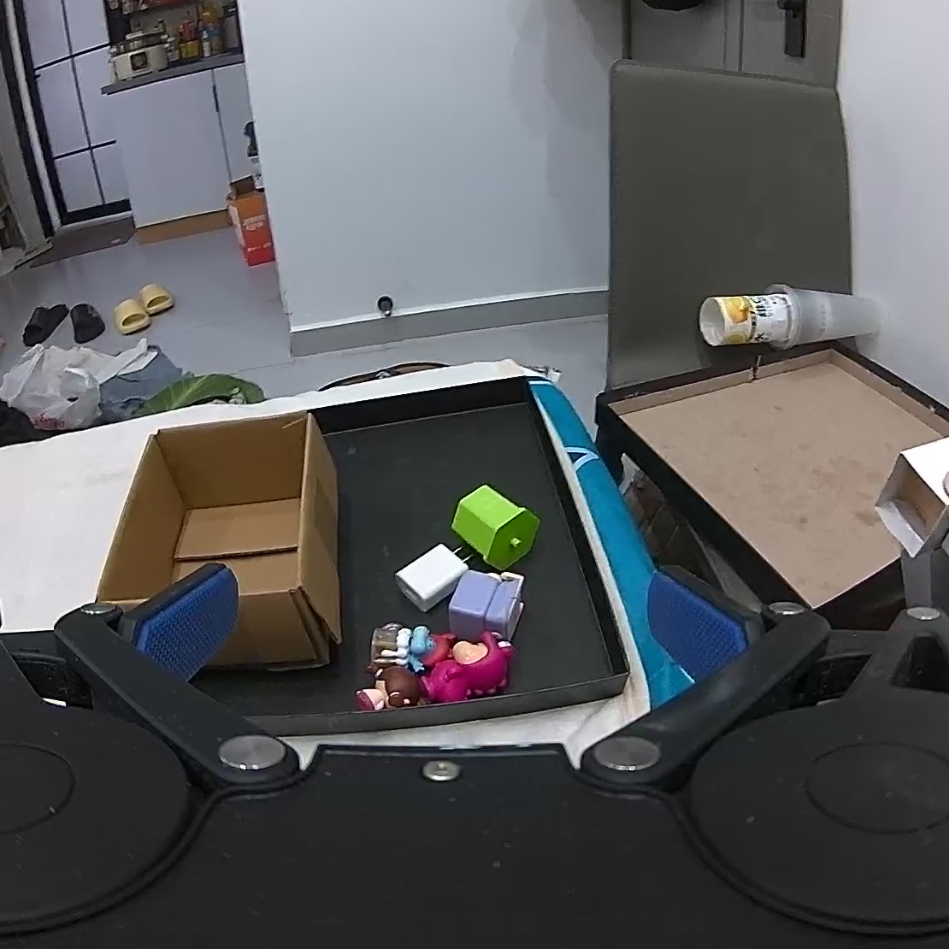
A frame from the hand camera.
<question>Relative to the purple toy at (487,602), tell me if the cardboard box at (250,236) is right or left in the image.</question>
<answer>Left</answer>
<question>Seen from the wrist camera, is moving the cardboard box at (250,236) toward the black tray at (406,456) a move to the right or to the left?</question>
<answer>Right</answer>
<question>Quick check: is the purple toy narrow enough for fingers that open to 3 cm?</question>
<answer>Nope</answer>
<question>Going by the picture alone, is the cardboard box at (250,236) up or down from the white cube charger? One word.</question>
<answer>Up</answer>
<question>Toward which side of the frame must the white cube charger be moved to get to the cardboard box at (250,236)? Say left or right.</question>
<answer>Left</answer>
<question>Moving the cardboard box at (250,236) toward the black tray at (406,456): up or down, as seen in the picture?</question>
<answer>Down</answer>
